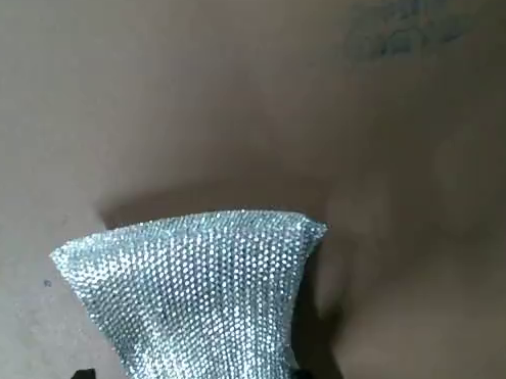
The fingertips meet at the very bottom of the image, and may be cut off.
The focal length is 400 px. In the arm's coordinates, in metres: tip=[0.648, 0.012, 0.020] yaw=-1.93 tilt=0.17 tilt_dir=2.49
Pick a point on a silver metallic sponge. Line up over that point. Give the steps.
Silver metallic sponge: pixel (191, 294)
Spot straight below the gripper: (197, 378)
Gap right in the picture ≈ 0.001 m
Gap up in the picture ≈ 0.042 m
Picture right, in the arm's axes = (cos(yaw), sin(yaw)) = (cos(-1.93), sin(-1.93)) = (-0.352, -0.936)
Picture up, in the arm's axes = (-sin(yaw), cos(yaw)) = (0.936, -0.352)
Move = gap right * picture right + gap up * picture up = 0.001 * (-0.352, -0.936) + 0.042 * (0.936, -0.352) = (0.039, -0.016) m
Goal = tip + move = (0.648, 0.012) + (0.039, -0.016) = (0.687, -0.004) m
Length of the move = sqrt(0.039^2 + (-0.016)^2) = 0.042 m
Already lined up (within 0.02 m)? 0.042 >= 0.02, so no
